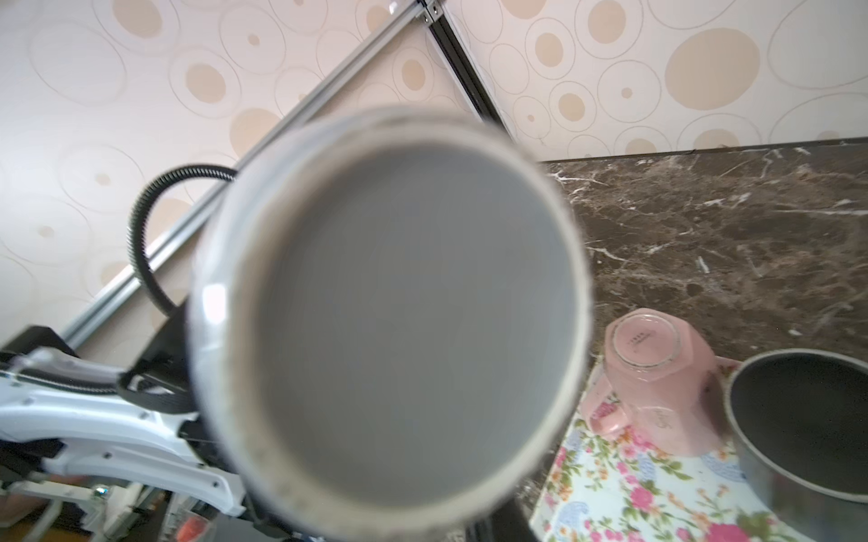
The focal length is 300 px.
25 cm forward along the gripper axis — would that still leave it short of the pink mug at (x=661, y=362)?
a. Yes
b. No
b
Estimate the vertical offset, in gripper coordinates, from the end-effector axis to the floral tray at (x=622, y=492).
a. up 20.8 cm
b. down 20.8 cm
b
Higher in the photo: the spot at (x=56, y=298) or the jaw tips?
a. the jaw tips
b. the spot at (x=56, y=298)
b
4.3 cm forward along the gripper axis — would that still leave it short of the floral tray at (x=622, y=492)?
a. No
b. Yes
b
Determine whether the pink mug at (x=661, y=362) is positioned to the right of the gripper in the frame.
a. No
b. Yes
b
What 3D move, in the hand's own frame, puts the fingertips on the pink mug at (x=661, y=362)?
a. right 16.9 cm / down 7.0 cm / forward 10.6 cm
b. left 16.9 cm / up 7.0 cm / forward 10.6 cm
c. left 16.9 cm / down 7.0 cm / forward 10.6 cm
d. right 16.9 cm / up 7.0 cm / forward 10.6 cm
a
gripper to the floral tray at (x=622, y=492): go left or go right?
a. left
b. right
b
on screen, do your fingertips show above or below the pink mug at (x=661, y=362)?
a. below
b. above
a
